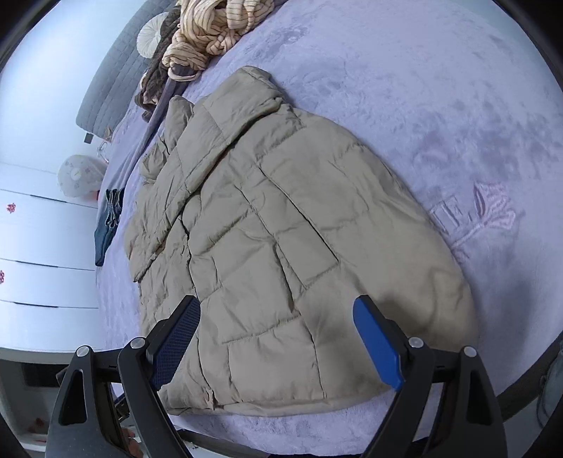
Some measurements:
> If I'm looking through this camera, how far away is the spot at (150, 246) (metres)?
0.411 m.
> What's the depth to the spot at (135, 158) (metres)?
0.680 m.
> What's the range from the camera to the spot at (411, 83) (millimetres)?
160 mm.
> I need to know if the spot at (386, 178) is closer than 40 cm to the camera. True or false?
True.
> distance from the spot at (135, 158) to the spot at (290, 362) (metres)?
0.880 m.
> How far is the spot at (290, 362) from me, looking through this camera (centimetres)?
15.2 cm.
